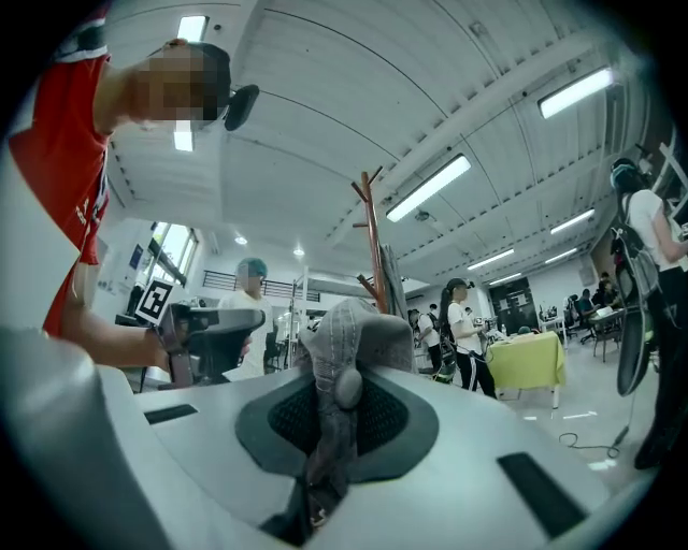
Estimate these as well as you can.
How far is the point at (446,144) from me, looking through this camera?
Answer: Roughly 1.23 m
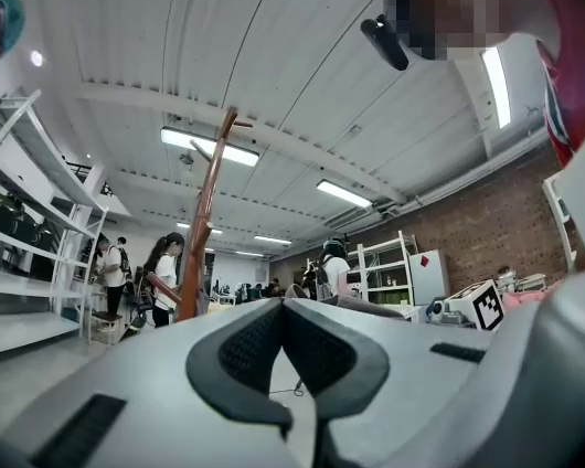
How far is the coat rack at (203,236) from me, looking through this camera?
Answer: Roughly 0.31 m
